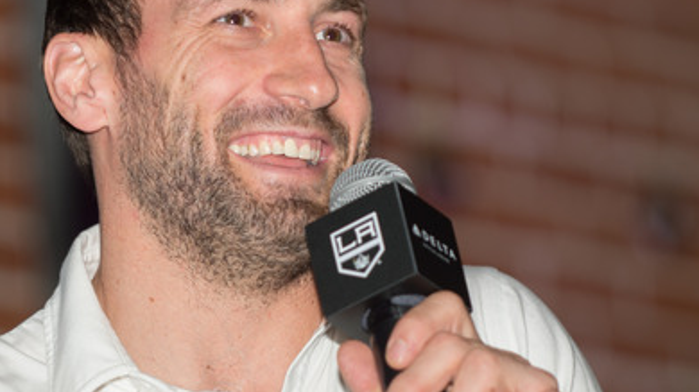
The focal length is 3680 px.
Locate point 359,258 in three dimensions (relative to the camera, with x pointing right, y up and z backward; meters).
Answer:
(0.01, -0.06, -3.37)

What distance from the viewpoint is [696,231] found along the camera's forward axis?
30.4 feet

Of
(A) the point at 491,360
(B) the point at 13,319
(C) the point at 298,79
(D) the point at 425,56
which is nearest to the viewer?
(A) the point at 491,360

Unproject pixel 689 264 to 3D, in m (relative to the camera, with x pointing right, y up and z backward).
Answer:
(0.85, -0.17, -9.21)

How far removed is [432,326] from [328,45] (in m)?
1.52

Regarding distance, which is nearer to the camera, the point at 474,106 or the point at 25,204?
the point at 25,204

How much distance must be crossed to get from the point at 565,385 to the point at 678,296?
15.6 feet

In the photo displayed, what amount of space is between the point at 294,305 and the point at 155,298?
175 mm

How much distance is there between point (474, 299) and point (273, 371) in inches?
10.2

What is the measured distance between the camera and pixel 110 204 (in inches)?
190

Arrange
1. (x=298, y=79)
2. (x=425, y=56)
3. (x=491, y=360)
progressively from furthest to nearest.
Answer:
(x=425, y=56) → (x=298, y=79) → (x=491, y=360)

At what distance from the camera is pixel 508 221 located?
864 centimetres

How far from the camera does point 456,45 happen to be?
8.69m

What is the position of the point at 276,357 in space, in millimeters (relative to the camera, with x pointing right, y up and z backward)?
(-89, -197, -4495)

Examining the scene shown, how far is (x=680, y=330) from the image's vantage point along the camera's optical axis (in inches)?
358

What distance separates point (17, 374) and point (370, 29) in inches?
158

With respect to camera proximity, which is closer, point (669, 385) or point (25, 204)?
point (25, 204)

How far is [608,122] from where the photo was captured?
911 cm

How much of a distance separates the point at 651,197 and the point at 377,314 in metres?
5.89

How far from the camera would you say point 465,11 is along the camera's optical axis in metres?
8.76

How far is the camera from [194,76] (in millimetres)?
4550

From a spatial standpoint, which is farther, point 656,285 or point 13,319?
point 656,285

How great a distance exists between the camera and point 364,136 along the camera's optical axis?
4516 mm
